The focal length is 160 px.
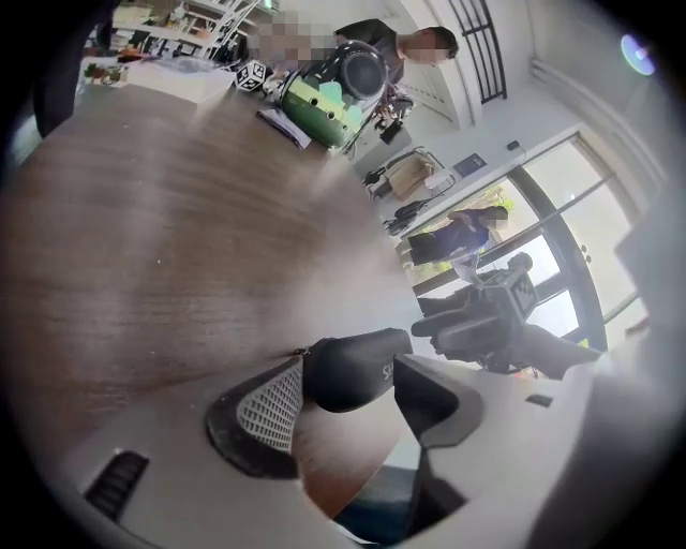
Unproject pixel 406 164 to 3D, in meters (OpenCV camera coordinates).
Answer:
(0.956, -1.746, 2.155)

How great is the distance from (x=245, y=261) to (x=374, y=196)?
296.2 cm

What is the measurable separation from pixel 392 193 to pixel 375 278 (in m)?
2.74

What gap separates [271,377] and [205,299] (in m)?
0.09

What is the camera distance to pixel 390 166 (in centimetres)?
231.9

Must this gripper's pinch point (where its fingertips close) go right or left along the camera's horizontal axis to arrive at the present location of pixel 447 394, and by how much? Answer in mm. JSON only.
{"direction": "right", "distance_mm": 37}

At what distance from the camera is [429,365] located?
8.2 centimetres

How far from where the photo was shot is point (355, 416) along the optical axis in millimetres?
152

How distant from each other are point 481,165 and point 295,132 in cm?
287.6

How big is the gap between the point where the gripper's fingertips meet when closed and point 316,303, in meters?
0.10

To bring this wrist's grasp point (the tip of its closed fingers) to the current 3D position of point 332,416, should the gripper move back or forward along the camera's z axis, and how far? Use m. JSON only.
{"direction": "forward", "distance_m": 0.025}

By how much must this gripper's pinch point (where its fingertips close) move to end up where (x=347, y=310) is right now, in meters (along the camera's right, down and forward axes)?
(-0.005, -0.004, 0.122)

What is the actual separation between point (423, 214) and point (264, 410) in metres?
2.80

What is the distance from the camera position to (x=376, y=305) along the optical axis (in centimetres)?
30.0

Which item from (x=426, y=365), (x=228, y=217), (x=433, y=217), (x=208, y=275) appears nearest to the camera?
(x=426, y=365)

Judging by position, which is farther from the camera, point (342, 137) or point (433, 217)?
point (433, 217)

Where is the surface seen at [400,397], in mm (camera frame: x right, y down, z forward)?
(38, 83, 93)

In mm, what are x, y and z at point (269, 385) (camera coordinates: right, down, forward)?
(-38, 55, 69)

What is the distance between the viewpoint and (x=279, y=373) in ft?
0.26

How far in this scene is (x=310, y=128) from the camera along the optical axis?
17.35 inches

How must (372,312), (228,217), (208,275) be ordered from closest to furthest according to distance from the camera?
(208,275), (228,217), (372,312)

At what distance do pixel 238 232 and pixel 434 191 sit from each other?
272.7 centimetres

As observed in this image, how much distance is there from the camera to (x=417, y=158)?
2.05 m

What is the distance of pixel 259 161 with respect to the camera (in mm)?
222

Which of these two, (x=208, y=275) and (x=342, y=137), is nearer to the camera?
(x=208, y=275)

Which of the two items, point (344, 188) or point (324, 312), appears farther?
point (344, 188)

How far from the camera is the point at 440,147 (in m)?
2.13
